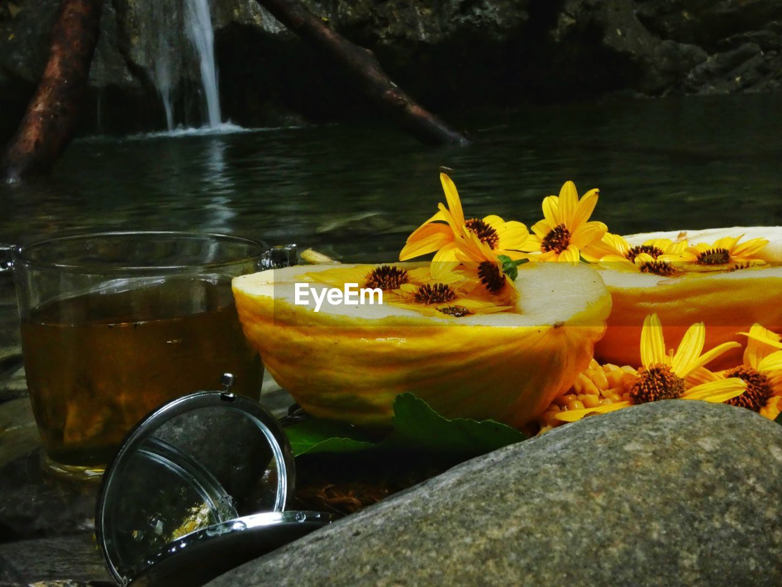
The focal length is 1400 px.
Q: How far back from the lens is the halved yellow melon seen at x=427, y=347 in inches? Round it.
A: Looks like 18 in.
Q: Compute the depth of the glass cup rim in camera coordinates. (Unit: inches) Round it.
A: 23 in from the camera.
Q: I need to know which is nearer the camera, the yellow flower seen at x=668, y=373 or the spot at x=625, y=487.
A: The spot at x=625, y=487, I think.
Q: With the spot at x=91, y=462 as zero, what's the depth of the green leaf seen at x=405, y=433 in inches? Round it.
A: About -3 in.
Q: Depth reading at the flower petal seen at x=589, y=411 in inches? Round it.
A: It's roughly 18 in from the lens.
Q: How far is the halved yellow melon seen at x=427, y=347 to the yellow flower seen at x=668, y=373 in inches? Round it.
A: approx 3 in
